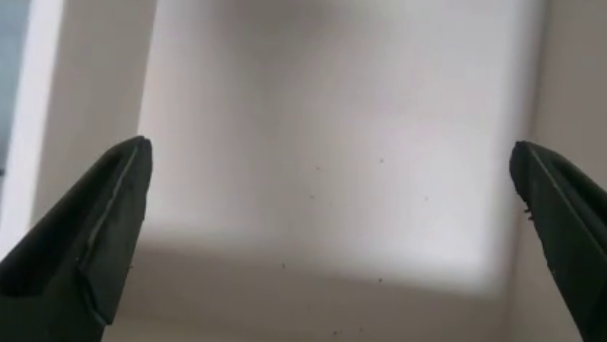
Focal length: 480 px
* **depth of point (359, 281):** 0.40m.
* **point (311, 310) distance from lens:** 0.40m.
* **point (331, 160) distance to camera:** 0.39m.
* **point (339, 225) camera depth:** 0.40m.
* **measured depth of point (330, 9):** 0.39m.
* **real distance point (330, 9) to point (477, 304):** 0.27m.
* **estimated depth of point (159, 65):** 0.39m.
